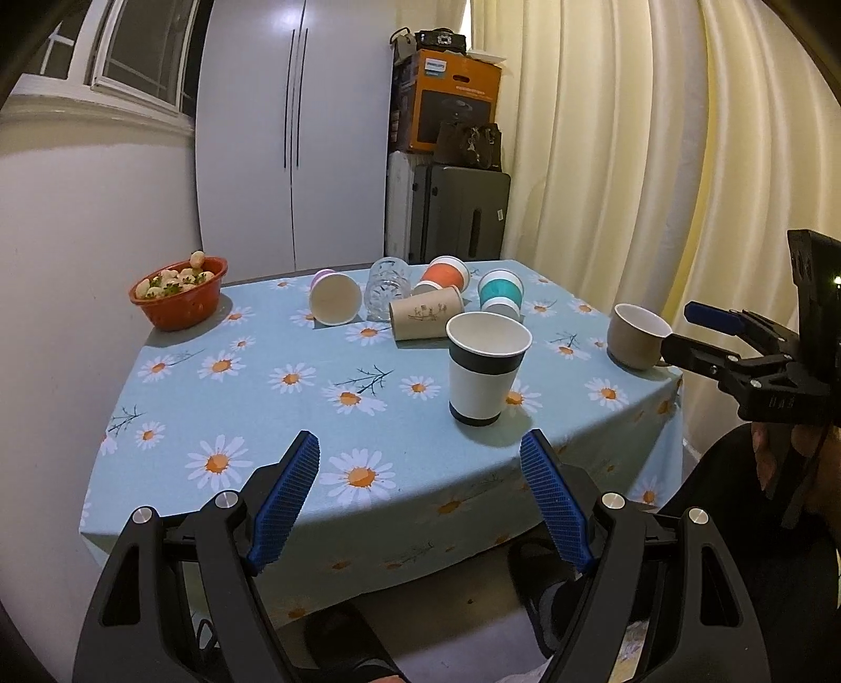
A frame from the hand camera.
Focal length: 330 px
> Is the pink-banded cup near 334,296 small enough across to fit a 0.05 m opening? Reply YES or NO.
NO.
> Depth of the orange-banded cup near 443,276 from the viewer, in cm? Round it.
About 49 cm.
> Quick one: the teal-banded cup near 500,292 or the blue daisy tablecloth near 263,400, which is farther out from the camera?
The teal-banded cup.
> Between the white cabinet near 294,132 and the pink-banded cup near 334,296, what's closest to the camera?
The pink-banded cup.
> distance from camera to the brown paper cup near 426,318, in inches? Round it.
About 16 in.
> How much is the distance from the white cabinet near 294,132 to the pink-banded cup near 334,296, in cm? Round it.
About 138 cm.
